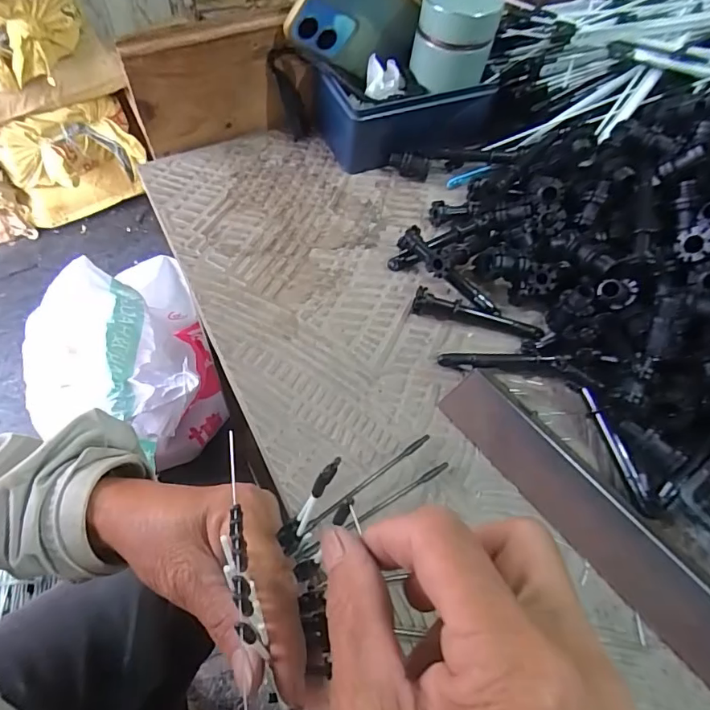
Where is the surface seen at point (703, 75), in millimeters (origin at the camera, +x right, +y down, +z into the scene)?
(275, -224, 424)

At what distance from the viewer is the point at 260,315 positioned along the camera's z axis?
0.355 metres

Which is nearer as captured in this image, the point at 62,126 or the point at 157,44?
the point at 157,44

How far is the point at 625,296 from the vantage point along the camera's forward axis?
1.168 ft

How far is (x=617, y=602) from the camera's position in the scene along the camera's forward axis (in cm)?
28.2

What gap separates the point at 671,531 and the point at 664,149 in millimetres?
272

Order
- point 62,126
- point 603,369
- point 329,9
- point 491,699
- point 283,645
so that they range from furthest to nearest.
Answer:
1. point 62,126
2. point 329,9
3. point 603,369
4. point 283,645
5. point 491,699

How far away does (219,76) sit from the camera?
0.410m

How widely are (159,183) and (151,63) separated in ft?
0.306

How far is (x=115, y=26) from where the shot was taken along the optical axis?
183.3 centimetres

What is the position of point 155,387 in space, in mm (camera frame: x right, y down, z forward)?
(-250, 41, 573)

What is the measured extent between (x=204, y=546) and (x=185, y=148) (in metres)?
0.389

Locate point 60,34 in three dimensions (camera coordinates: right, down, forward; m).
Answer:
(-0.786, -0.853, 1.210)

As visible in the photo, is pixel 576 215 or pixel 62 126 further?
pixel 62 126

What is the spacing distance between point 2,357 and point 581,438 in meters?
1.441

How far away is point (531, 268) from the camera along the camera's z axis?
1.220 feet

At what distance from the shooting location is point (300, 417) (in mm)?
315

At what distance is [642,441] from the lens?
31.7 cm

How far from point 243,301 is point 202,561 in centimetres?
20.4

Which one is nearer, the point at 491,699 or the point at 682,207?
the point at 491,699

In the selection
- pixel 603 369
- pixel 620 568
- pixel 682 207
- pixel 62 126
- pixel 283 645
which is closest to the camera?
pixel 283 645

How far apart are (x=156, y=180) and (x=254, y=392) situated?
0.791ft

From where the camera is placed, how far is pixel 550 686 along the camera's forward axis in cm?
10.3
